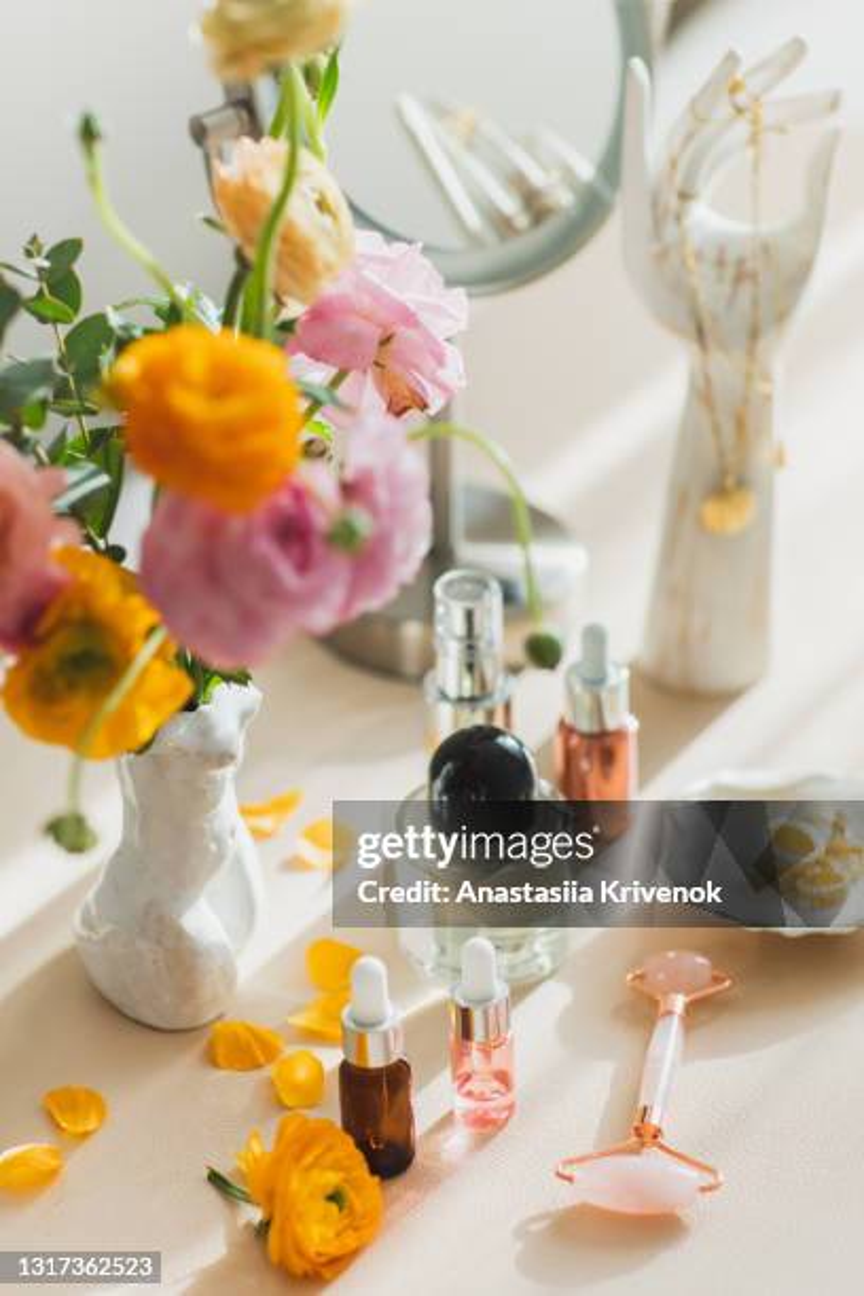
the pink dropper bottle located at <481, 1040> depth value: 1.16 m
larger camera distance the rose quartz face roller located at <646, 1148> or the mirror stand located at <466, 547>: The mirror stand
depth reading for the marble hand sculpture located at <725, 356>: 1.31 m
d(the amber dropper bottle located at <375, 1074>, the rose quartz face roller located at <646, 1148>): 0.10 m
the amber dropper bottle located at <375, 1074> distance from lens: 1.14 m
line length the spot at pixel <511, 1104> to the marble hand sculpture located at <725, 356>: 0.32 m
extra camera distance the spot at pixel <752, 702> compared to the spot at pixel <511, 1104>: 0.20 m
